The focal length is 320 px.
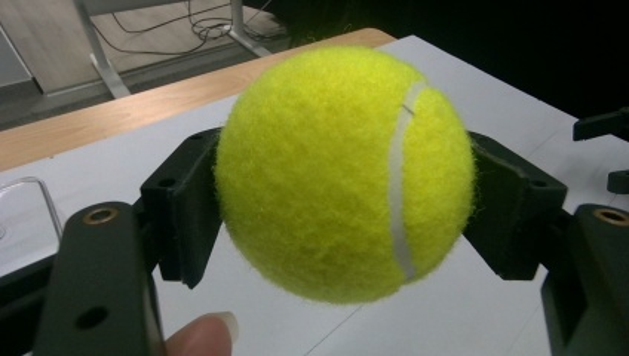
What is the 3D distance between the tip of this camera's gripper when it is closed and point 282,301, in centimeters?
17.2

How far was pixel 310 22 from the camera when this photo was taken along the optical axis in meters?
1.91

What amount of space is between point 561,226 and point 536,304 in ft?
0.80

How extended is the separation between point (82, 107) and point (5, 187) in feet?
4.70

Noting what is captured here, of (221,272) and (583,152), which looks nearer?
(221,272)

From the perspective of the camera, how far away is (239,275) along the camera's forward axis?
25.6cm

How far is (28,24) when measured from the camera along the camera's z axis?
188.5cm

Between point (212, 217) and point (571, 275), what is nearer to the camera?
point (571, 275)

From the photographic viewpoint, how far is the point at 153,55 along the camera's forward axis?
1.80m

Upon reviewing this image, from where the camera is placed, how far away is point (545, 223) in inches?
3.08

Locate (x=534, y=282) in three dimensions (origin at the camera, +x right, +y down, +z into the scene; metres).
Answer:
(0.193, 0.092, 0.280)

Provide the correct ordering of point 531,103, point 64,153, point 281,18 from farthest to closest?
point 281,18 → point 531,103 → point 64,153

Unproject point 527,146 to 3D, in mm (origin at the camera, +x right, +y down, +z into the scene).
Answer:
(278, -42, 417)

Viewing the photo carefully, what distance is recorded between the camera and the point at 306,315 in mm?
240

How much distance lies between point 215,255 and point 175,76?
1.67 meters

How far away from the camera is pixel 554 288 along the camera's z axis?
0.07 meters

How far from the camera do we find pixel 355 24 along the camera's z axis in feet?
5.24

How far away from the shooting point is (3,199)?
285 millimetres

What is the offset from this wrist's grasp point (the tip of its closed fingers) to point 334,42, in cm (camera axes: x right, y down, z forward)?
(3.3, -25.4, 50.4)

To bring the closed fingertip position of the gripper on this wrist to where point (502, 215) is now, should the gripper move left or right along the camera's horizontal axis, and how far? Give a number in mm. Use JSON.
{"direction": "right", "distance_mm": 45}

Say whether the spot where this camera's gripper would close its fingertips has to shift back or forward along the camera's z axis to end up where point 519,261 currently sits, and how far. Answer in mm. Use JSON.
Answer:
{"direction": "back", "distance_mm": 25}

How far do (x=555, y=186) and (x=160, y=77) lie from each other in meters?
1.87

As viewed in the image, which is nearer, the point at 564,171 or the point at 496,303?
the point at 496,303

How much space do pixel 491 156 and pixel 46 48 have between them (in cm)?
234.1

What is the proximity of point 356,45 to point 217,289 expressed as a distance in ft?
1.72

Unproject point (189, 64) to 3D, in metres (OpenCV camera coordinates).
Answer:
(-0.696, -0.630, 1.778)

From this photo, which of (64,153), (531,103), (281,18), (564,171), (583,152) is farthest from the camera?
(281,18)
